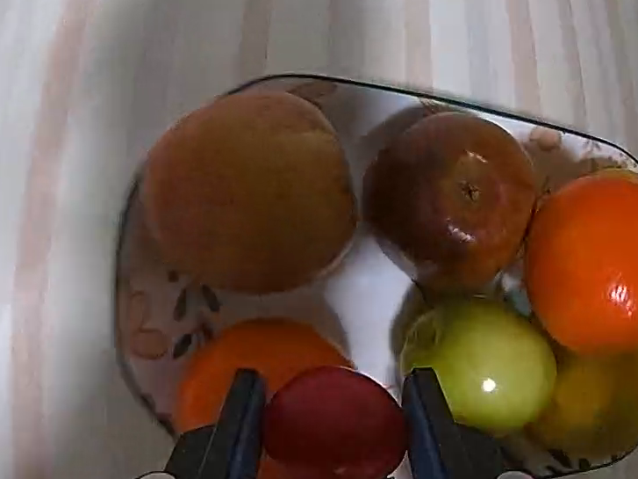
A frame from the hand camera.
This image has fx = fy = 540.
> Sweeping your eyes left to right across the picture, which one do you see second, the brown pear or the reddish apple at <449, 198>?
the reddish apple
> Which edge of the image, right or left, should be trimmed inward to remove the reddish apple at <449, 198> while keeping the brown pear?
right
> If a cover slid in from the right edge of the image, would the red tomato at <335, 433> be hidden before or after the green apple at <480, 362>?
after
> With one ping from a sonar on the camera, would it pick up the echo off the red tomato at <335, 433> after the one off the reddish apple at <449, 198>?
no
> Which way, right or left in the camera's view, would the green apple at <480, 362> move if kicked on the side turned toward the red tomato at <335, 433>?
right
